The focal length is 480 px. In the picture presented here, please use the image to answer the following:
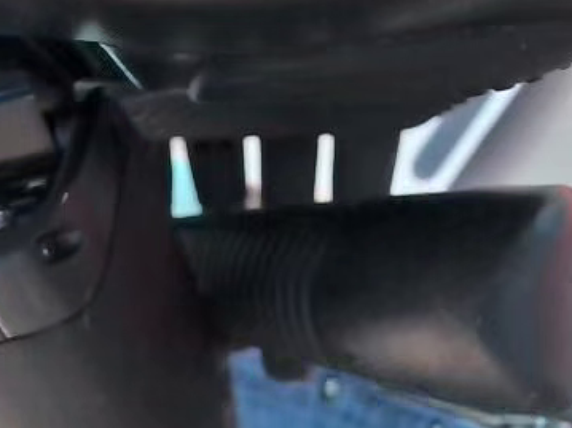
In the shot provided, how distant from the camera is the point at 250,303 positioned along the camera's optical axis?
0.081 meters

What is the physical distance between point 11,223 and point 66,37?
20 mm

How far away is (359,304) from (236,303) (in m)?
0.022

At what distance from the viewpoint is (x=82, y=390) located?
0.195ft

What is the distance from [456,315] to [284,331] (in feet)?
0.086

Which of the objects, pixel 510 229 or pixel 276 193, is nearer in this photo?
pixel 510 229

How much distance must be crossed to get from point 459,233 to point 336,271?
0.058ft

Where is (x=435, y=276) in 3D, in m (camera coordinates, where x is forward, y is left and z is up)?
(0.069, -0.020, -0.009)

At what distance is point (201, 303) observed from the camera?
0.249 feet

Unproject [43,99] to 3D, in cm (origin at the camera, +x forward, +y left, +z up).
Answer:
(5.3, 2.7, 1.3)

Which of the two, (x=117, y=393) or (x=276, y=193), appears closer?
(x=117, y=393)

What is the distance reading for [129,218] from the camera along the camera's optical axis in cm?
6.2

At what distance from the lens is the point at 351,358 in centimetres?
7.5

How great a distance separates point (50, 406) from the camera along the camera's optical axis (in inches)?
2.34

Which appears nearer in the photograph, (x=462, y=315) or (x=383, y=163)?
(x=462, y=315)

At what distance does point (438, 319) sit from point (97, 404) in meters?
0.048

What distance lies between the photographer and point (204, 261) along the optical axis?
0.284 feet

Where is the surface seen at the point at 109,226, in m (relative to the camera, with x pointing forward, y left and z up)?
(0.058, 0.022, -0.001)

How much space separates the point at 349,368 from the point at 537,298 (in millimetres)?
28

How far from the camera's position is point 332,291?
7.4cm

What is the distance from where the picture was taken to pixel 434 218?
0.243 feet
